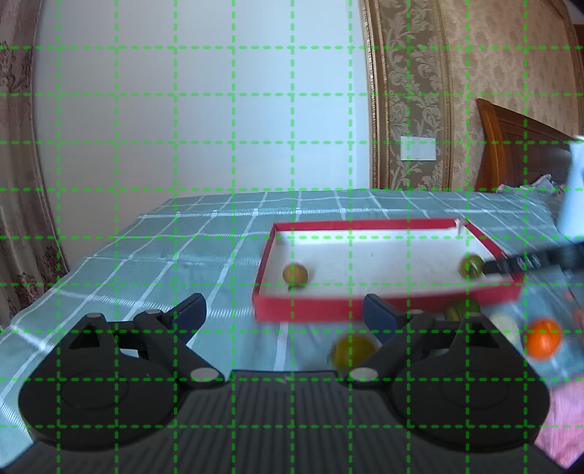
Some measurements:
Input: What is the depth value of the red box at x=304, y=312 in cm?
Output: 24.9 centimetres
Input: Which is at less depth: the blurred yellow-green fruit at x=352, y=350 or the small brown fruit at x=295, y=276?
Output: the blurred yellow-green fruit
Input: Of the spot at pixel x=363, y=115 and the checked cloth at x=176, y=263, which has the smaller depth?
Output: the checked cloth at x=176, y=263
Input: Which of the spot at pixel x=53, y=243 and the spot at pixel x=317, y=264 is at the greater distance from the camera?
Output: the spot at pixel x=53, y=243
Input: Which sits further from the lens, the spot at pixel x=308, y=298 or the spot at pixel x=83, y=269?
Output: the spot at pixel x=83, y=269
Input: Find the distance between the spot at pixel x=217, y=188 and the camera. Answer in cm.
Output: 91.0 centimetres
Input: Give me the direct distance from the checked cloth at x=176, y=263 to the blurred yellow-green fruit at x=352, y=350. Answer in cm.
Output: 29.3 centimetres
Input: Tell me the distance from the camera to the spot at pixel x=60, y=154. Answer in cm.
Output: 72.5 centimetres
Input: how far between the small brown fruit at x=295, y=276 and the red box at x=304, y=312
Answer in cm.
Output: 5.6 centimetres
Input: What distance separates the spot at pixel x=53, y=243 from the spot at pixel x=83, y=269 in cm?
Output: 71.4 centimetres
